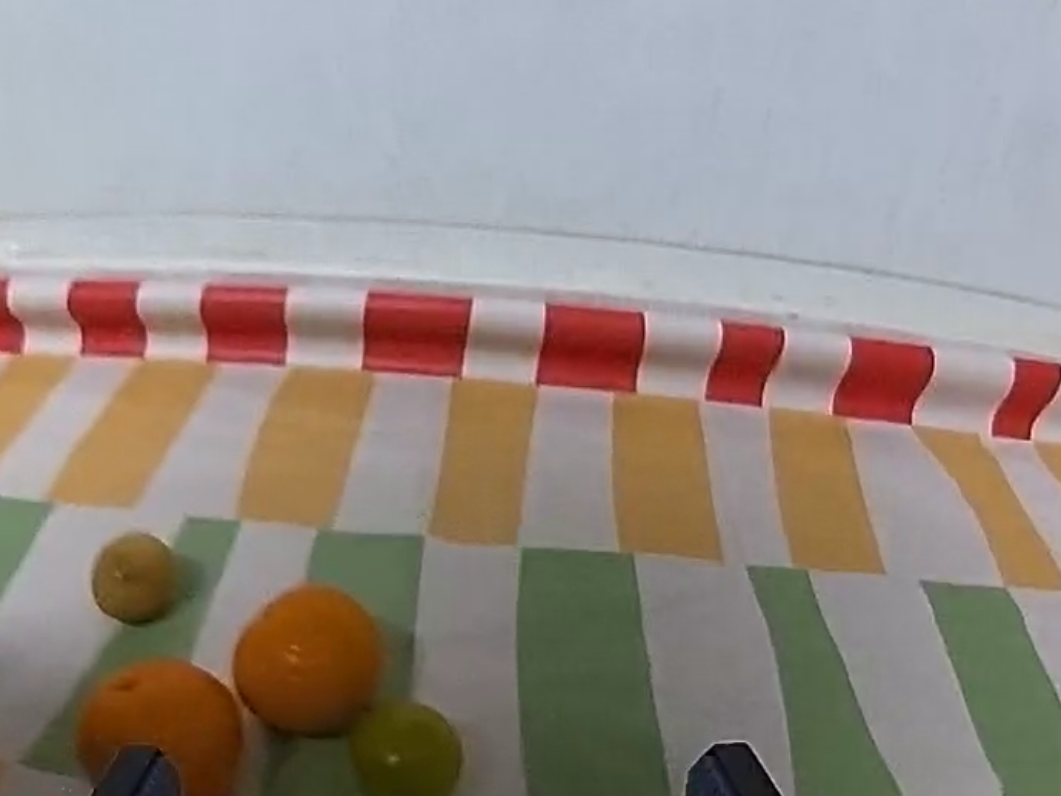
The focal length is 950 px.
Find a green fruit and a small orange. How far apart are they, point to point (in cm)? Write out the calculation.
Green fruit: pixel (406, 752), depth ≈ 22.2 cm
Small orange: pixel (312, 655), depth ≈ 23.5 cm
Offset across the image ≈ 3.2 cm
Depth offset = 23.5 - 22.2 = 1.3 cm
Distance = √(offset across the image² + depth offset²) = √(3.2² + 1.3²) = 3.5 cm
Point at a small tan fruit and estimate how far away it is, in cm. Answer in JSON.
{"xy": [133, 580], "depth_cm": 27.2}
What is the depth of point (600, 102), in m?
0.354
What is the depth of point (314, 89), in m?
0.361
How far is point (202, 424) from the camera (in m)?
0.372
